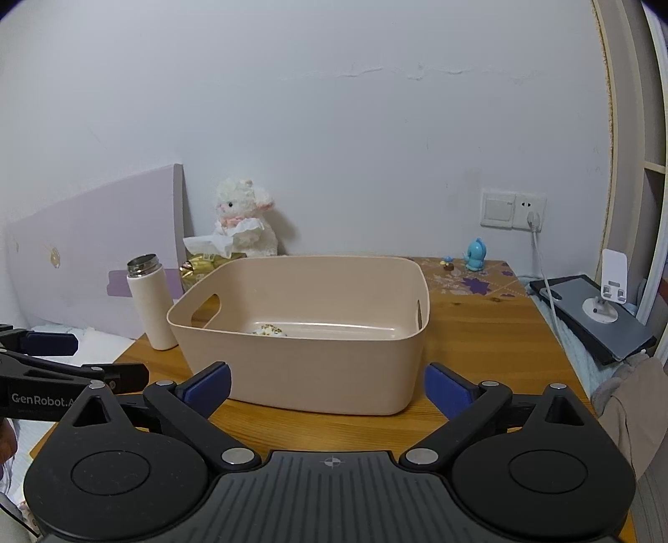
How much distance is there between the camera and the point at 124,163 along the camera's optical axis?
0.739 metres

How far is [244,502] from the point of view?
0.141ft

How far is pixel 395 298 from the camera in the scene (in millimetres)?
431

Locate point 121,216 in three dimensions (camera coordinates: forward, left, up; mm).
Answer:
(749, 631, 228)

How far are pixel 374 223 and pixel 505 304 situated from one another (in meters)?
0.350

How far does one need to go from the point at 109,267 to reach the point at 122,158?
34.8 centimetres

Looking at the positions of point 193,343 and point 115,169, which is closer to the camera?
point 193,343

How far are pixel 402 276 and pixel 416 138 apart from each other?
37.2 cm

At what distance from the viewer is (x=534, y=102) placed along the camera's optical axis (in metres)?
0.491

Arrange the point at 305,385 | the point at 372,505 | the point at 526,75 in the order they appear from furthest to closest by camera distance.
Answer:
the point at 526,75, the point at 305,385, the point at 372,505

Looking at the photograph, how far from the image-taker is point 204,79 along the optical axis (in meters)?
0.599

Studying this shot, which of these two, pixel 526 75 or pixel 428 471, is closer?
pixel 428 471

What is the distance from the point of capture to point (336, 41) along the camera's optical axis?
52.0cm

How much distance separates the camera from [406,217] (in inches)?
26.97

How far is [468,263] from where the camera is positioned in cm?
63.7

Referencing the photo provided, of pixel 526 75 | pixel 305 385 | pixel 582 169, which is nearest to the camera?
pixel 305 385

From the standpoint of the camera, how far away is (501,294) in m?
0.529

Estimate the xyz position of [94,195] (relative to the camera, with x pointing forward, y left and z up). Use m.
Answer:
(0.754, 0.773, 0.315)

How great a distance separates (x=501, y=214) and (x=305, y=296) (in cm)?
49.5

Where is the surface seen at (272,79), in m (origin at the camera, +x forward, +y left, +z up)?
(0.583, 0.142, 0.490)

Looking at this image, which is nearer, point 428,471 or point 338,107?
point 428,471

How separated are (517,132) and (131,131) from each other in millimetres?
1027

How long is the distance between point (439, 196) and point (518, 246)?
0.772ft
